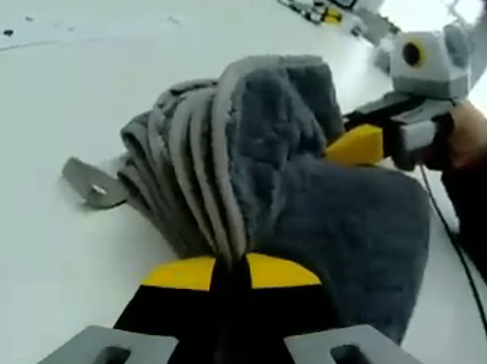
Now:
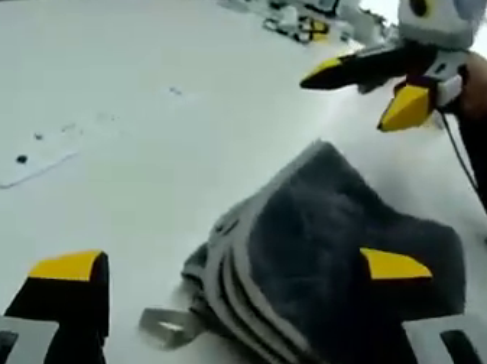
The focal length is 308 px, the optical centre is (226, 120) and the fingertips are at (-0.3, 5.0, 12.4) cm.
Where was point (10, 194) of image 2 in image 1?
out of view
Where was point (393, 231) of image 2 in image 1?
[359, 171]
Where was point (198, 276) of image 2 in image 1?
[137, 136]
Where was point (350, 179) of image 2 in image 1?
[329, 111]
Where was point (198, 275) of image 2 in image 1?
[137, 134]
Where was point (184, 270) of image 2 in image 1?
[124, 129]
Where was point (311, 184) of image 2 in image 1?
[296, 89]
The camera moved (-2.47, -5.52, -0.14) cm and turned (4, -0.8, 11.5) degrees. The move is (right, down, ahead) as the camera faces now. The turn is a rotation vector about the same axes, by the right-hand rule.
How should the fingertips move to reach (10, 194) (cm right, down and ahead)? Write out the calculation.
Match in image 1: out of view, so can't triangulate
Depth by eye ≈ 18.4 cm
Right of the camera ≈ -16.2 cm
Down from the camera ≈ 5.5 cm
Offset = (right, down, depth) - fingertips = (-16.2, 5.5, 18.4) - (-0.3, 5.0, 12.4) = (-15.9, 0.5, 6.0) cm
Between the fingers? no
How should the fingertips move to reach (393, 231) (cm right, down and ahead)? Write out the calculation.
Match in image 1: (359, 171)
Lens distortion: too large to triangulate
Depth by eye ≈ 19.2 cm
Right of the camera ≈ 12.4 cm
Down from the camera ≈ 8.2 cm
Offset = (right, down, depth) - fingertips = (12.4, 8.2, 19.2) - (-0.3, 5.0, 12.4) = (12.7, 3.2, 6.8) cm
Between the fingers? no
